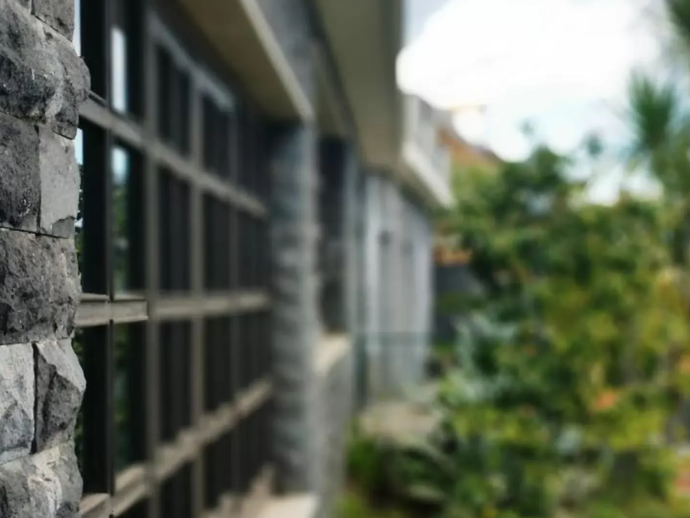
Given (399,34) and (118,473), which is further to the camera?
(399,34)

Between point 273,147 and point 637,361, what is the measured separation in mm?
3415

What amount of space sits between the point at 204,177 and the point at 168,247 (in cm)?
40

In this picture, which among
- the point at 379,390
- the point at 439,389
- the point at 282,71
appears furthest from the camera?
the point at 379,390

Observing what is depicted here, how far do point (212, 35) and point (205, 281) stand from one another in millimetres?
881

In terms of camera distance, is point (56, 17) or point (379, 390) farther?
point (379, 390)

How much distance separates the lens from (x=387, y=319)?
11622 millimetres

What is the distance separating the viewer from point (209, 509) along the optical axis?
12.0ft

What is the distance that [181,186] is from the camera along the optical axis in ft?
10.1

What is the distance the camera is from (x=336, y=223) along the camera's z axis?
8244 mm

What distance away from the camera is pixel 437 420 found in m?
8.24

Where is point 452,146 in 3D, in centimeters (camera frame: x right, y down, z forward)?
(230, -245, 2194)

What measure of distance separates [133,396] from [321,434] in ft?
10.1

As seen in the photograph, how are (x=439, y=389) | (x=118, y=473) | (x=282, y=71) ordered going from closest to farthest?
(x=118, y=473)
(x=282, y=71)
(x=439, y=389)

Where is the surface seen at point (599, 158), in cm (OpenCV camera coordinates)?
(170, -68, 694)

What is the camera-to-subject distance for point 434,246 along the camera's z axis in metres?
17.0

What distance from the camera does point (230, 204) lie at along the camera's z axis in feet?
12.8

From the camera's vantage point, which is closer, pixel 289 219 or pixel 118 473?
pixel 118 473

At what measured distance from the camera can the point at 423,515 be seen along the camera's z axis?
25.7 feet

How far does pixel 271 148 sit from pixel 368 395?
5.50 meters

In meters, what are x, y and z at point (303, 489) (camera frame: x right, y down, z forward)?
(-0.21, 1.14, 4.97)

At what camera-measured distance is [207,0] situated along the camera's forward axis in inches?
113

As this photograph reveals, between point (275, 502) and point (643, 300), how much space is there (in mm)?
3286
